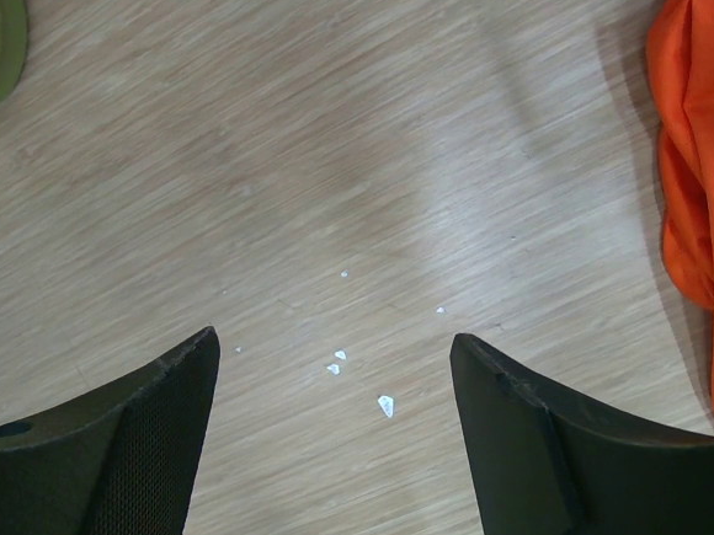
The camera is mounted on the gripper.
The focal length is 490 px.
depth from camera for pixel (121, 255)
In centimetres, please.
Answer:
27.9 centimetres
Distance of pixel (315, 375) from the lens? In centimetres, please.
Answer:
29.8 centimetres
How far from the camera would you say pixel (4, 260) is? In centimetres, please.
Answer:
28.2 centimetres
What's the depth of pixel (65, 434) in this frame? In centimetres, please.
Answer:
7.0 centimetres
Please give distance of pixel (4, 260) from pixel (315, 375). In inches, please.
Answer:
7.8 inches
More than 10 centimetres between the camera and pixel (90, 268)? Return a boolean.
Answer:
True
